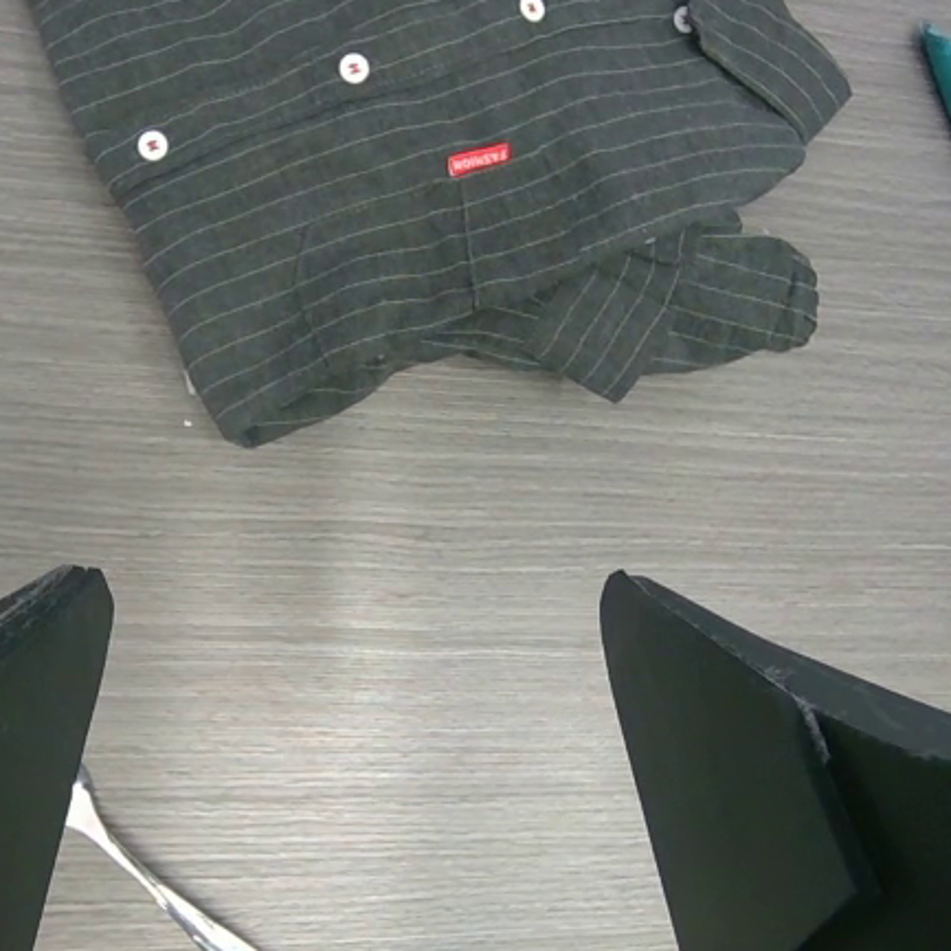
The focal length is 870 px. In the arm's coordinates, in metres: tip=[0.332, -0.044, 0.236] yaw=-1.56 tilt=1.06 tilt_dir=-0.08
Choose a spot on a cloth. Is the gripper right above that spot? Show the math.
Cloth: at (275, 108)
Going straight down, the gripper lands at: (271, 617)
Offset right in the image ≈ -0.006 m
Offset up in the image ≈ 0.197 m
Image right, in the arm's axes = (cos(yaw), sin(yaw)) = (cos(-1.56), sin(-1.56)) = (0.011, -1.000)
Image up, in the arm's axes = (-sin(yaw), cos(yaw)) = (1.000, 0.011)
Move = offset right * image right + offset up * image up = -0.006 * (0.011, -1.000) + 0.197 * (1.000, 0.011) = (0.197, 0.008) m
New position = tip + move = (0.332, -0.044) + (0.197, 0.008) = (0.529, -0.036) m
Length of the move = sqrt(0.197^2 + 0.008^2) = 0.197 m
Lined up (within 0.02 m)? 0.197 >= 0.02, so no
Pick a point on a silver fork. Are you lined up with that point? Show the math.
Silver fork: at (207, 936)
Going straight down, the gripper lands at: (271, 617)
Offset right in the image ≈ -0.022 m
Offset up in the image ≈ -0.127 m
Image right, in the arm's axes = (cos(yaw), sin(yaw)) = (cos(-1.56), sin(-1.56)) = (0.011, -1.000)
Image up, in the arm's axes = (-sin(yaw), cos(yaw)) = (1.000, 0.011)
Move = offset right * image right + offset up * image up = -0.022 * (0.011, -1.000) + (-0.127) * (1.000, 0.011) = (-0.127, 0.021) m
New position = tip + move = (0.332, -0.044) + (-0.127, 0.021) = (0.205, -0.023) m
Length of the move = sqrt((-0.127)^2 + 0.021^2) = 0.129 m
Lined up (within 0.02 m)? 0.129 >= 0.02, so no
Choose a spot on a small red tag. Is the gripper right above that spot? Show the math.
Small red tag: at (475, 161)
Going straight down, the gripper lands at: (271, 617)
Offset right in the image ≈ 0.071 m
Offset up in the image ≈ 0.174 m
Image right, in the arm's axes = (cos(yaw), sin(yaw)) = (cos(-1.56), sin(-1.56)) = (0.011, -1.000)
Image up, in the arm's axes = (-sin(yaw), cos(yaw)) = (1.000, 0.011)
Move = offset right * image right + offset up * image up = 0.071 * (0.011, -1.000) + 0.174 * (1.000, 0.011) = (0.175, -0.069) m
New position = tip + move = (0.332, -0.044) + (0.175, -0.069) = (0.507, -0.113) m
Length of the move = sqrt(0.175^2 + (-0.069)^2) = 0.188 m
Lined up (within 0.02 m)? 0.188 >= 0.02, so no
